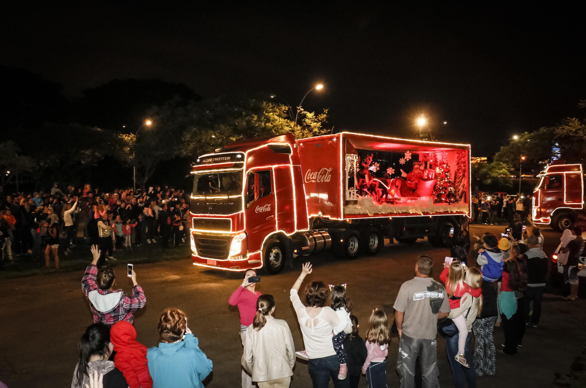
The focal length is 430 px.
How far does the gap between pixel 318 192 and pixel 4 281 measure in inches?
346

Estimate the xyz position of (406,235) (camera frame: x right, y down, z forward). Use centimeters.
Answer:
(406, 147, 1538)

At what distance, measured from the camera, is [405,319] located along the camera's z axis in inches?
175

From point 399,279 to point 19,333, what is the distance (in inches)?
327

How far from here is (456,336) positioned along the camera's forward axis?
4.83 m

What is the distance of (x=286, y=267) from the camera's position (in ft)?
41.1

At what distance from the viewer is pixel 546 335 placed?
698 centimetres

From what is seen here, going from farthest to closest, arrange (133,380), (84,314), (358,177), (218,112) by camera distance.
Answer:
(218,112), (358,177), (84,314), (133,380)

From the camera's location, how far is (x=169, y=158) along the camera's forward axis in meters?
32.8

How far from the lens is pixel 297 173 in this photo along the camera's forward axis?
12141 mm

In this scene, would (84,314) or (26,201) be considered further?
(26,201)

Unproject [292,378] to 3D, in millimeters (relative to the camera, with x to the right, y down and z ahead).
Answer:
(-7, 2311, 5414)

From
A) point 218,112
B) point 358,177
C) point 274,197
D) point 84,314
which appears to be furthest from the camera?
point 218,112

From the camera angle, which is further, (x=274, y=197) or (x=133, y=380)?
(x=274, y=197)

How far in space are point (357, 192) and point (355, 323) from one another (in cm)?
1035

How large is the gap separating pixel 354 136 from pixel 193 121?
1281 cm

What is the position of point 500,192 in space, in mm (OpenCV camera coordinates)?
(19798, -165, 41250)

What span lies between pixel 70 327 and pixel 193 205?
4736 millimetres

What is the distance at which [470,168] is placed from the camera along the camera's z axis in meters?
17.2

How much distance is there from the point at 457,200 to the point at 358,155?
545 cm

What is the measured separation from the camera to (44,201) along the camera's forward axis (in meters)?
15.8

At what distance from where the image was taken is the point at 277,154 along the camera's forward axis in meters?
11.7

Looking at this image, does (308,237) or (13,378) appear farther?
(308,237)
